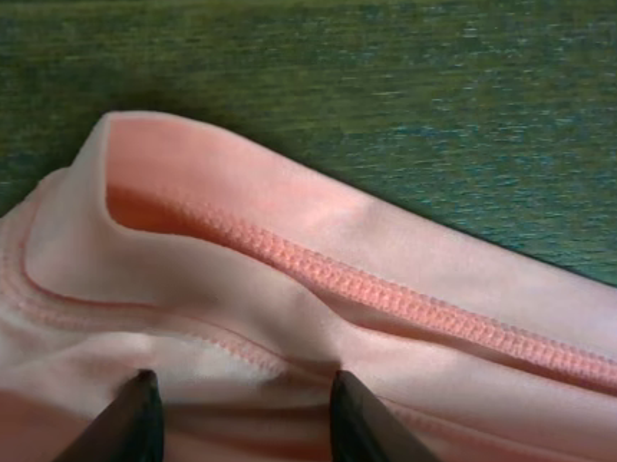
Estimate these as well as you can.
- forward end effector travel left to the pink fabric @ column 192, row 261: 0.6 centimetres.
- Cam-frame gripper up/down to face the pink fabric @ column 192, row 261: Up.
